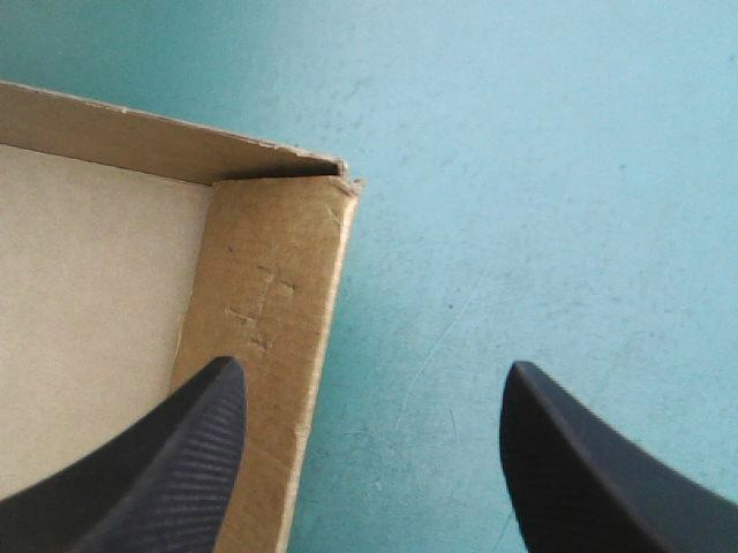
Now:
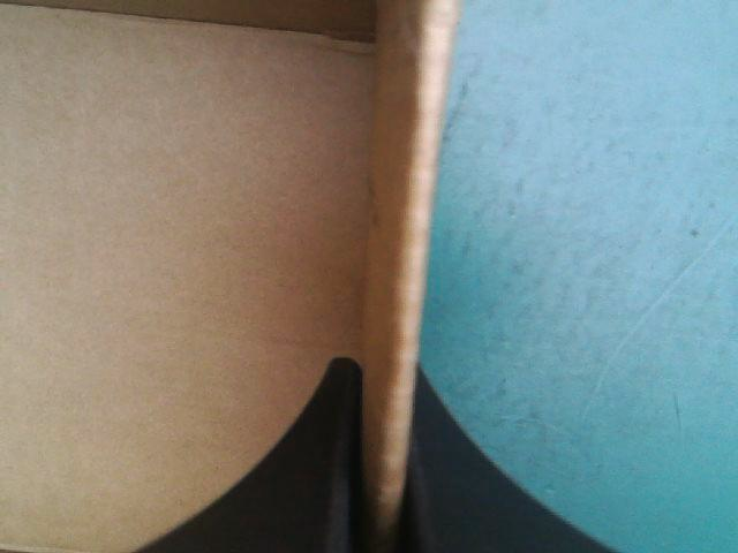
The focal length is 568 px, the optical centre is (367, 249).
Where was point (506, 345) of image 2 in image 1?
[345, 380]
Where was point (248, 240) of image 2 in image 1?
[177, 314]
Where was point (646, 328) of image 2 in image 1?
[429, 367]
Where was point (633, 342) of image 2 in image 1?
[422, 376]
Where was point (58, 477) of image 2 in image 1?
hidden
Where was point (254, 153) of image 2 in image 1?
[184, 259]
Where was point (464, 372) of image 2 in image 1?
[319, 401]
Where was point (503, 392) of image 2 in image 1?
[344, 413]
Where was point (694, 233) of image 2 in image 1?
[451, 306]
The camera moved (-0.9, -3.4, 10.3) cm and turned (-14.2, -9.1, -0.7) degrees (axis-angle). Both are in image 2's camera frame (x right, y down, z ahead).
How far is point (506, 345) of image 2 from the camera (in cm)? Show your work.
In image 1: (345, 380)
Lens distortion: small
Without the rotation = (345, 380) rotated by (14.2, 9.1, 0.7) degrees = (435, 237)
Parallax in y = 237 - 345 = -108 px
Pixels from centre = 237 - 249 = -12 px
Depth = (focal length * move down - pixels from centre * move ahead) / parallax = (568 * (-3.4) - (-12) * 10.3) / (-108) = (-1931.2 - (-123.6)) / (-108) = -1807.6 / (-108) = 16.7 cm
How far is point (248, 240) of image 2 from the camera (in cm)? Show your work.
In image 1: (177, 314)
Lens distortion: small
Without the rotation = (177, 314) rotated by (14.2, 9.1, 0.7) degrees = (273, 171)
Parallax in y = 171 - 240 = -69 px
Pixels from centre = 171 - 249 = -78 px
Depth = (focal length * move down - pixels from centre * move ahead) / parallax = (568 * (-3.4) - (-78) * 10.3) / (-69) = (-1931.2 - (-803.4)) / (-69) = -1127.8 / (-69) = 16.3 cm
